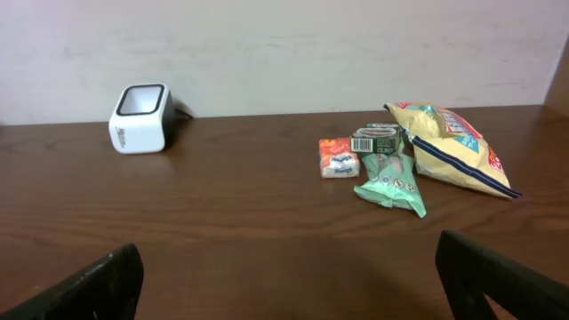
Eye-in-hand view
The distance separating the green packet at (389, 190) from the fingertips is 0.274 m.
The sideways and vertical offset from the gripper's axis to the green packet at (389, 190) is 0.125 m right and 0.103 m down.
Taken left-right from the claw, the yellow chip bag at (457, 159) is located 0.211 m right.
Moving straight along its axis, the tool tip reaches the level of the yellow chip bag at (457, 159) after 0.246 m.
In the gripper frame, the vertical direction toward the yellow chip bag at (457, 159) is down.
